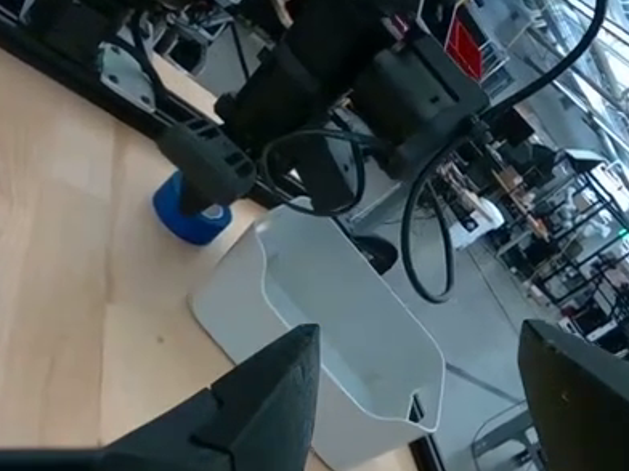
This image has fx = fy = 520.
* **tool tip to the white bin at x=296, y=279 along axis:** 13 in
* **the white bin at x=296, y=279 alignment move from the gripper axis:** 3 in to the left / 5 in down
